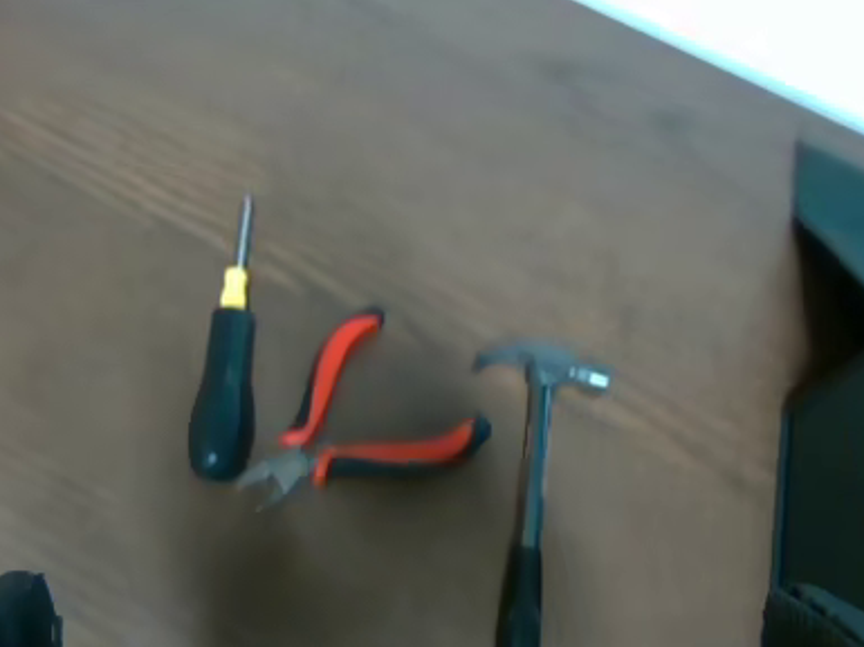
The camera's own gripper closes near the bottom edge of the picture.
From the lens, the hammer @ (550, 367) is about 347 mm away.
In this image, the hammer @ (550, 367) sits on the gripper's right.
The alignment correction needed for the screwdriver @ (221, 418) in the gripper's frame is 75 mm to the left and 74 mm down.
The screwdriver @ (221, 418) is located 205 mm from the end effector's fingertips.
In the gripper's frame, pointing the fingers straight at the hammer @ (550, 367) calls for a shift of 65 mm to the right and 83 mm down.
